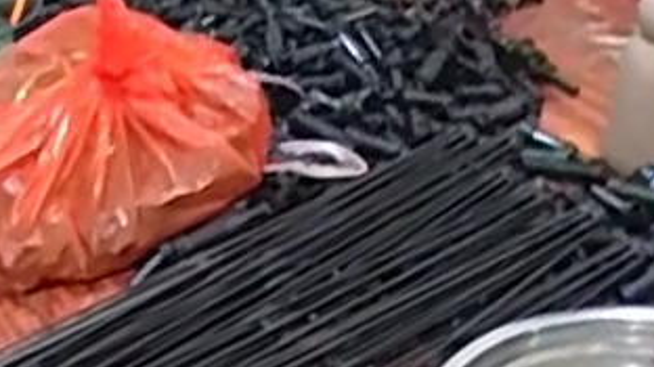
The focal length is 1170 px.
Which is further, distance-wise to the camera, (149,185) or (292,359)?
(149,185)

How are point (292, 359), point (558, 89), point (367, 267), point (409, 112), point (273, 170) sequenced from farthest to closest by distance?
point (558, 89) > point (409, 112) > point (273, 170) > point (367, 267) > point (292, 359)

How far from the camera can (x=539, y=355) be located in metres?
0.622

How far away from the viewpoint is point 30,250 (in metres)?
0.736

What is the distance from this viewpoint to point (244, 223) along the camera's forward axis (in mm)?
781

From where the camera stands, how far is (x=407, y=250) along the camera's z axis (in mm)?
749

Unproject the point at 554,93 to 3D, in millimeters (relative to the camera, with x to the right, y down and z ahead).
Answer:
(201, -81, 1068)

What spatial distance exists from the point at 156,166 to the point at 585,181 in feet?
1.064

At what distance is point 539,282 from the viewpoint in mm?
744

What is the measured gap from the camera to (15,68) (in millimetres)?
866

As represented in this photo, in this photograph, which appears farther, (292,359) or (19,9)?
(19,9)

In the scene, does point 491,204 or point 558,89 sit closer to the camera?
point 491,204

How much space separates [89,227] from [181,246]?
6.3 cm

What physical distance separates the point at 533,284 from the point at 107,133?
30.3 cm

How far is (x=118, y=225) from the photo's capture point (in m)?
0.769

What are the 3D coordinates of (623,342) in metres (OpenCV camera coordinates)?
(0.146, 0.079, 0.604)

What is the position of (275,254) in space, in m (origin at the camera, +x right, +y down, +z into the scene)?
(-0.033, 0.045, 0.748)

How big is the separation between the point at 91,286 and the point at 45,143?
0.104 metres

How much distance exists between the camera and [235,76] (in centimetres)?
86.5

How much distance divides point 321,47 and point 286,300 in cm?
37.9

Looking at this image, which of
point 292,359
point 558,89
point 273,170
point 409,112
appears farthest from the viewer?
point 558,89

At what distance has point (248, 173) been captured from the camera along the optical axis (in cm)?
81.0

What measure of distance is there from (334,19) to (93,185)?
368 millimetres
